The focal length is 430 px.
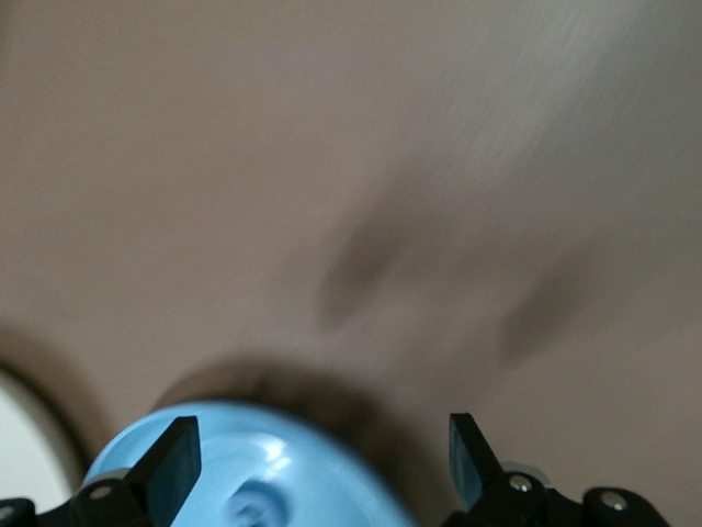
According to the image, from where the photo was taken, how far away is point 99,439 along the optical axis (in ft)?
0.816

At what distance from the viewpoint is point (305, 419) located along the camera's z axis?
208 millimetres

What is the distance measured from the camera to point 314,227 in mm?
190

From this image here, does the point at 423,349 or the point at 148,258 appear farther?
the point at 148,258

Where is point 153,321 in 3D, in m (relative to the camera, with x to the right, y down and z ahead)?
(-0.106, 0.030, 0.223)

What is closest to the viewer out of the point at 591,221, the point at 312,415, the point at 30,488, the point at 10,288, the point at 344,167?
the point at 591,221

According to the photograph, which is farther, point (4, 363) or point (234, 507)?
point (4, 363)

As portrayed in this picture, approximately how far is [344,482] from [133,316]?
139 mm

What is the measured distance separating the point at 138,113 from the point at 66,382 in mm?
163

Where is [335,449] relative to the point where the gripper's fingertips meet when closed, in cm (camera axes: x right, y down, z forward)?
(0.2, 2.3, 2.6)

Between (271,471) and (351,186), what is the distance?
5.77 inches

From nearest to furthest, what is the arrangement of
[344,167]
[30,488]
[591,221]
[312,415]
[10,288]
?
1. [591,221]
2. [344,167]
3. [312,415]
4. [10,288]
5. [30,488]

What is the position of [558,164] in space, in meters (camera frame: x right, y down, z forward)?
(0.078, -0.038, 0.160)

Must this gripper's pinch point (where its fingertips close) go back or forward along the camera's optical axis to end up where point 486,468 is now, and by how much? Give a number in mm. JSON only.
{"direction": "back", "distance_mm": 50}

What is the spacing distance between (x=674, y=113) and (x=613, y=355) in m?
0.091

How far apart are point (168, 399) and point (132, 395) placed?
24 millimetres

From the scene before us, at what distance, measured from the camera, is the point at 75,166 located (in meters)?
0.220

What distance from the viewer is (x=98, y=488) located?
10.3 cm

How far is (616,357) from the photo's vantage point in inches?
6.50

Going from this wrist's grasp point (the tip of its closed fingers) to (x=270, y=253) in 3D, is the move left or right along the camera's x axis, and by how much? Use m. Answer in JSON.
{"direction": "left", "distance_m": 0.028}

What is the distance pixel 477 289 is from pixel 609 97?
8.5cm

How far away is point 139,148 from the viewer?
208 mm

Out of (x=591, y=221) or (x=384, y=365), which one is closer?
(x=591, y=221)

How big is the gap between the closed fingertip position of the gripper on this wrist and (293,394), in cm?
4.8

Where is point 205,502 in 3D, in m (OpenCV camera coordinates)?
(-0.081, 0.129, 0.229)

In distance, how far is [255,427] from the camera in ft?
0.675

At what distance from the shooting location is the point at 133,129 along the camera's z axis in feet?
0.679
